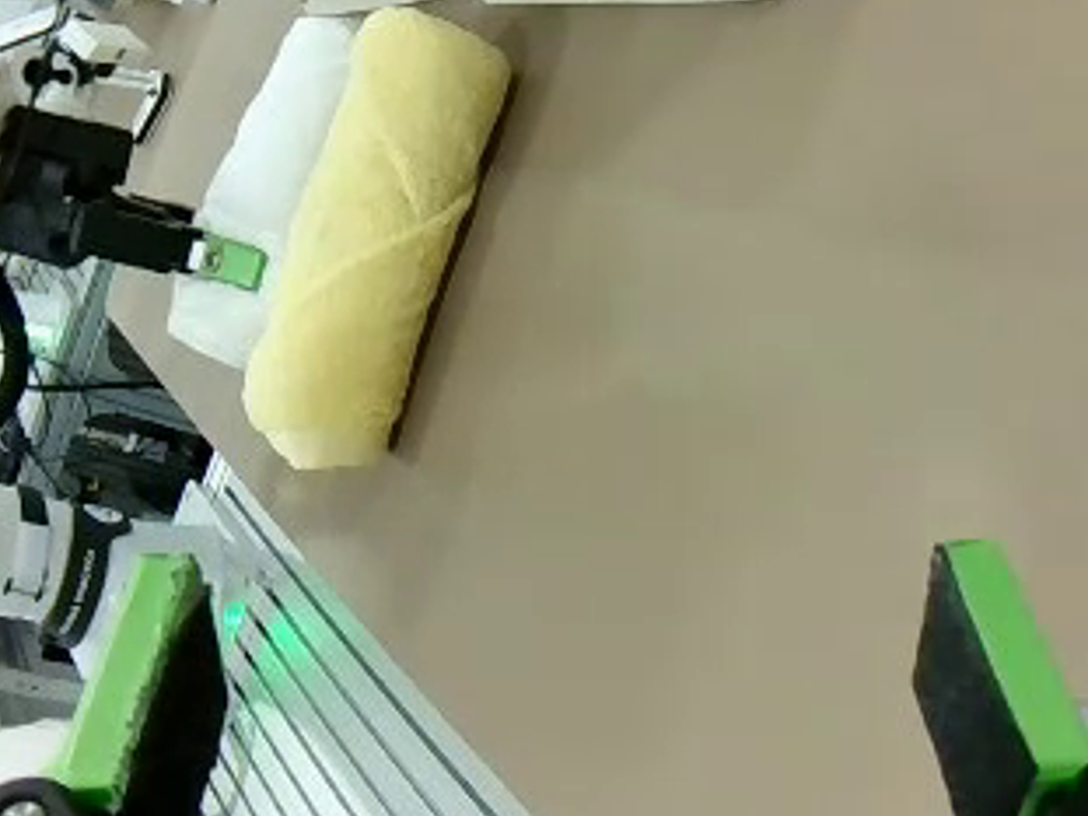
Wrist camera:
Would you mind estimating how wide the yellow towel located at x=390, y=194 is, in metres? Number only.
0.08
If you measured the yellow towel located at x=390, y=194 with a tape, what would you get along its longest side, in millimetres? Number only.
221
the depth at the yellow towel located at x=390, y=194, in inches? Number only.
23
